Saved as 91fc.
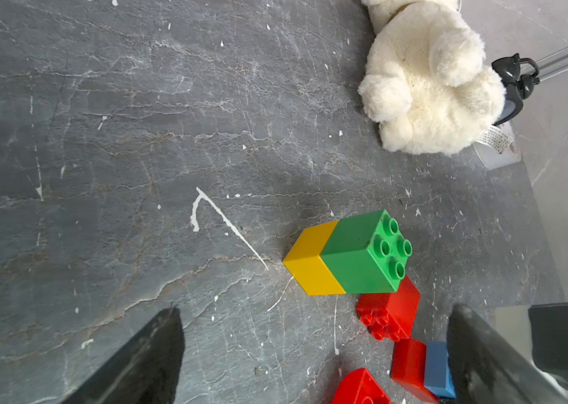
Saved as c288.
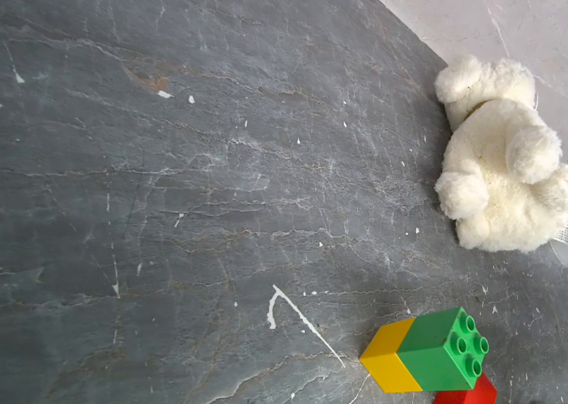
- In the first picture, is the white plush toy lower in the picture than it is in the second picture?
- No
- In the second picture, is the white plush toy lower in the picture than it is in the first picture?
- Yes
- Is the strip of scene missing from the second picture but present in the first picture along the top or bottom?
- Bottom
